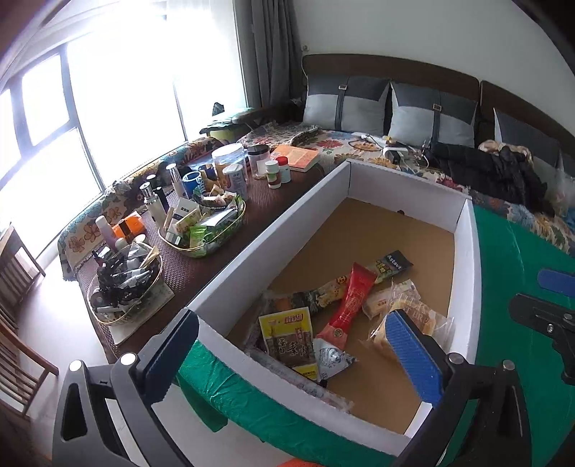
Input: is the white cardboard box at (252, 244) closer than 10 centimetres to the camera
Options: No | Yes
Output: No
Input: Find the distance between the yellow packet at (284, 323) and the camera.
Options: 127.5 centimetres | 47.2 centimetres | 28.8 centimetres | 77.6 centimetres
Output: 28.8 centimetres
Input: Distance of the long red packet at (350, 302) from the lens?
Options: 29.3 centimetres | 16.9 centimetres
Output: 29.3 centimetres
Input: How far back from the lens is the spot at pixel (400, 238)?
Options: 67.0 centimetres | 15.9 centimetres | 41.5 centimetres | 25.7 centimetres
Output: 41.5 centimetres
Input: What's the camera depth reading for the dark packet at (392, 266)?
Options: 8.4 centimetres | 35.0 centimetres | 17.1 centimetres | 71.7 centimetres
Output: 35.0 centimetres
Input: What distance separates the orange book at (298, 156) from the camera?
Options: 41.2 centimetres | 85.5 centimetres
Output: 85.5 centimetres
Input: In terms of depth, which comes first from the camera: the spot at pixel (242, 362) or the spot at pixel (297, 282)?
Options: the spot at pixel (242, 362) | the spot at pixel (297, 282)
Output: the spot at pixel (242, 362)
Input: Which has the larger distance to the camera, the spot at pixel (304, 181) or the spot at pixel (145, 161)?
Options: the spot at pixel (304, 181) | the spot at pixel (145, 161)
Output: the spot at pixel (145, 161)
